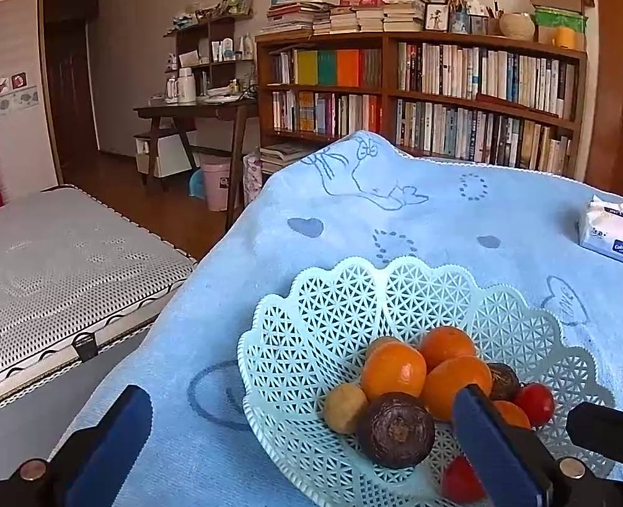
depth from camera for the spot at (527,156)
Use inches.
Approximately 49.5 inches.
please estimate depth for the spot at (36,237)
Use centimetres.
Approximately 128.2 centimetres.
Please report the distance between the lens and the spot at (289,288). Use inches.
Approximately 10.6 inches.
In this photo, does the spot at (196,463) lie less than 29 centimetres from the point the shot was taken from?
Yes.
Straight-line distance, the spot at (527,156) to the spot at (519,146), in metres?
Approximately 0.048 metres.
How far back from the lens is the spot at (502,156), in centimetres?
Approximately 133.7 centimetres.
